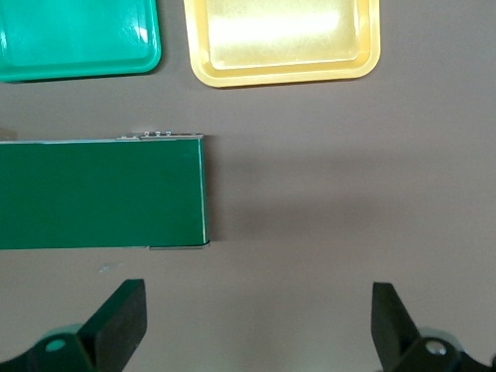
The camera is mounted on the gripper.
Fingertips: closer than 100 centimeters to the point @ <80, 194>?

Yes

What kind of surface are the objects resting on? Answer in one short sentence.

They are resting on a plain, smooth grey surface.

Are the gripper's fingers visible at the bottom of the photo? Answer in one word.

Yes

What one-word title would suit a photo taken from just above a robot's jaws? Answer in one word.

Gripper

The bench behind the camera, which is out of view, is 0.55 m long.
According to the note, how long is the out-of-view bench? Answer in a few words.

0.55 m

